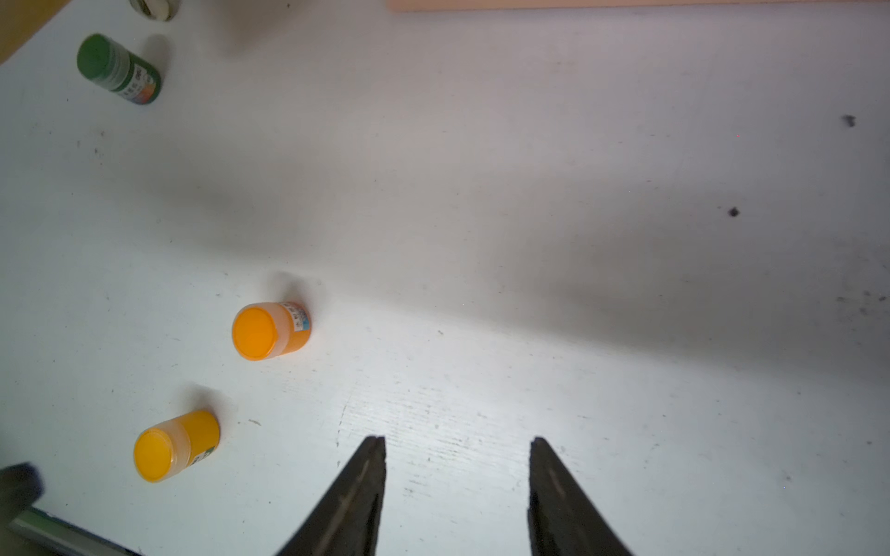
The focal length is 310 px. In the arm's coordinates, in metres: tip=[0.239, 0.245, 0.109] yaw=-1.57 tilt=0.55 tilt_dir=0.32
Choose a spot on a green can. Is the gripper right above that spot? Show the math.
Green can: at (109, 64)
Spot straight below the gripper: (480, 371)
Offset right in the image ≈ -0.270 m
Offset up in the image ≈ 0.200 m
Image right, in the arm's axes = (cos(yaw), sin(yaw)) = (cos(-1.57), sin(-1.57)) = (0.001, -1.000)
Image up, in the arm's axes = (-sin(yaw), cos(yaw)) = (1.000, 0.001)
Move = offset right * image right + offset up * image up = -0.270 * (0.001, -1.000) + 0.200 * (1.000, 0.001) = (0.200, 0.270) m
Target = tip + move = (0.239, 0.245) + (0.200, 0.270) = (0.439, 0.515) m
Length of the move = sqrt(0.200^2 + 0.270^2) = 0.336 m
Lined up (within 0.02 m)? 0.336 >= 0.02, so no
